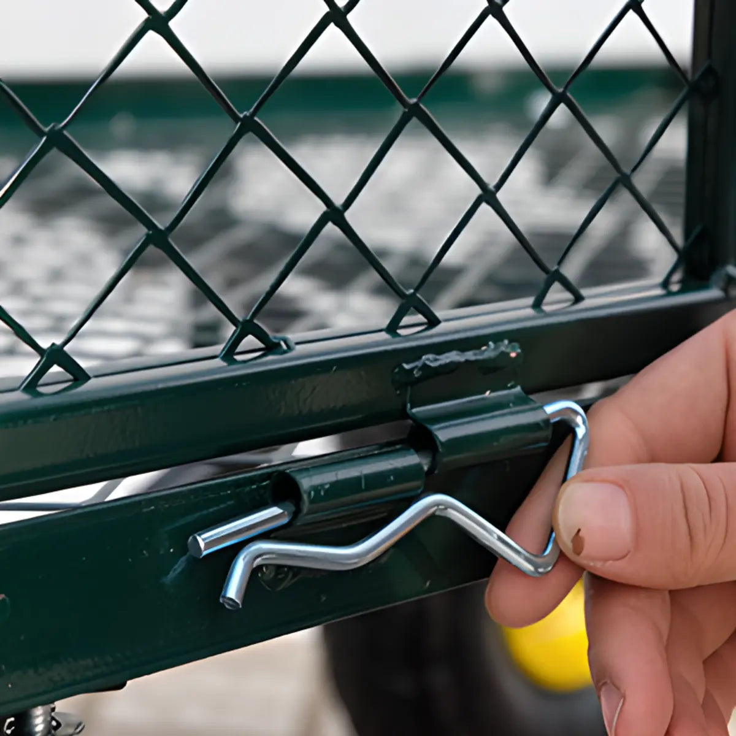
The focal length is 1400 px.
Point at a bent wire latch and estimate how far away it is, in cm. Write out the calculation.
Position in the image: (387, 533)
Edges: (192, 554), (581, 466)
Size in pixels = √((581 − 192)² + (554 − 466)²) = 399 px
Physical size ≈ 6.8 cm
Depth = focal length × physical size ÷ size in pixels = 1400 × 6.8 ÷ 399 = 23.9 cm
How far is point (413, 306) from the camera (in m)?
0.266
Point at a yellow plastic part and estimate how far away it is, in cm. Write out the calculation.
Position in the image: (554, 647)
Edges: (541, 687), (579, 582)
Size in pixels = √((579 − 541)² + (687 − 582)²) = 112 px
Physical size ≈ 3.7 cm
Depth = focal length × physical size ÷ size in pixels = 1400 × 3.7 ÷ 112 = 46.2 cm
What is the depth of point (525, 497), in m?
0.270
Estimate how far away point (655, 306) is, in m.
0.287
